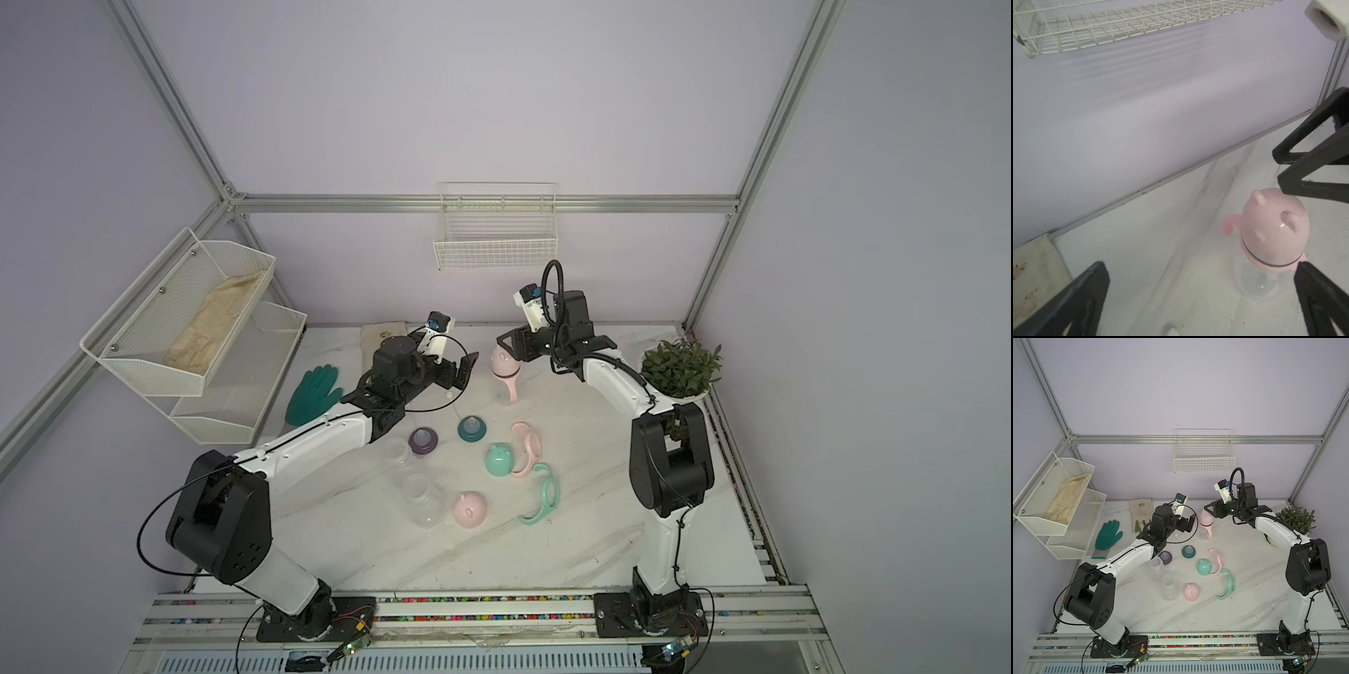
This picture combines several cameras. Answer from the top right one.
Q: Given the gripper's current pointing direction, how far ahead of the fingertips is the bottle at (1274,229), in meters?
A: 0.068 m
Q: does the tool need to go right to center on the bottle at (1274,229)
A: yes
